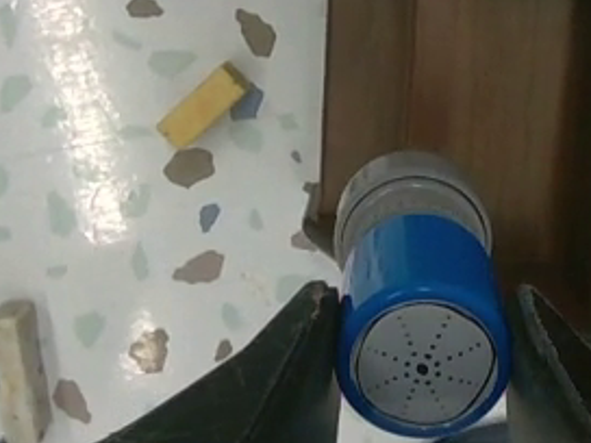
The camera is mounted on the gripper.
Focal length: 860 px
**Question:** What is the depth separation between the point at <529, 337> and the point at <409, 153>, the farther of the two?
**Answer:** 6.2 centimetres

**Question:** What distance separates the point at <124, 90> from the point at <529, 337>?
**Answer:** 24.1 centimetres

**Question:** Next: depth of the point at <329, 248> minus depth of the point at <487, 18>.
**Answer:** 5.0 centimetres

